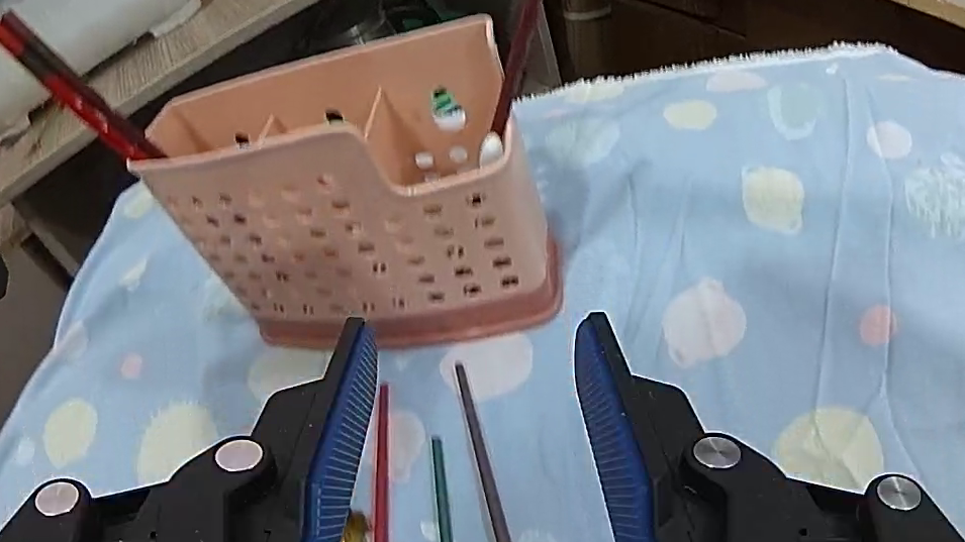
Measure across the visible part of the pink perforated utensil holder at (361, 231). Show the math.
Real size ≈ 15.2 cm
Opposite edges: (305, 60), (377, 337)
Apparent size = √((377 − 305)² + (337 − 60)²) = 286 px
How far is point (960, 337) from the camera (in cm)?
22.0
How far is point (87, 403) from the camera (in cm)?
36.1
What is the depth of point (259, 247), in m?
0.301
